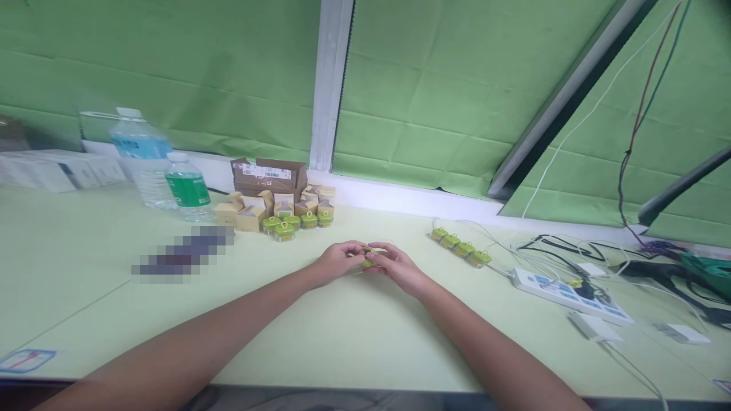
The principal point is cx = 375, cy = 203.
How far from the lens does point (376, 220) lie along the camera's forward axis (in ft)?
2.269

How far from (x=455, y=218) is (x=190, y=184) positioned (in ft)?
2.898

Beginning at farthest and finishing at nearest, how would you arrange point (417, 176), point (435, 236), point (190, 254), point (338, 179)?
1. point (417, 176)
2. point (338, 179)
3. point (435, 236)
4. point (190, 254)

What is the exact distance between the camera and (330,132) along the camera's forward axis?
652 mm

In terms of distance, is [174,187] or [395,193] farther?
[395,193]

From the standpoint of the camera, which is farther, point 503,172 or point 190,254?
point 503,172

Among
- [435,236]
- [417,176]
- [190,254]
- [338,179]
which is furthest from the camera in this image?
[417,176]

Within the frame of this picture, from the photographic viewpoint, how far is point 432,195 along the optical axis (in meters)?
0.778

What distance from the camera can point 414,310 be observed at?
1.133ft

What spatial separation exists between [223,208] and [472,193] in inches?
36.91

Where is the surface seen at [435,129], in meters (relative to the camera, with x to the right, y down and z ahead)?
(0.216, -0.358, 0.662)

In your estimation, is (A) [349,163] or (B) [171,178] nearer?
(B) [171,178]

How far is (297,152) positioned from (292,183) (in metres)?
0.312

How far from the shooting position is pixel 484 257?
1.675 ft

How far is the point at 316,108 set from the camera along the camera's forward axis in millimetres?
607

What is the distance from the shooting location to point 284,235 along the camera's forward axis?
0.468 metres

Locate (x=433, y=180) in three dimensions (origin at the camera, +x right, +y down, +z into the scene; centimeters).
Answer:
(25.8, -13.8, 82.3)

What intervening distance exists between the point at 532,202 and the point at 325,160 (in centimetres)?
89.3

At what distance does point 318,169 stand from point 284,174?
0.223 m

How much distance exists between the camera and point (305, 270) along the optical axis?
1.051ft

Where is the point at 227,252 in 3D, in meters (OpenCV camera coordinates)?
(-0.377, 0.167, 0.465)

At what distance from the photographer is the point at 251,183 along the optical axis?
52.2 centimetres

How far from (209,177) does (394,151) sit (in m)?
0.755
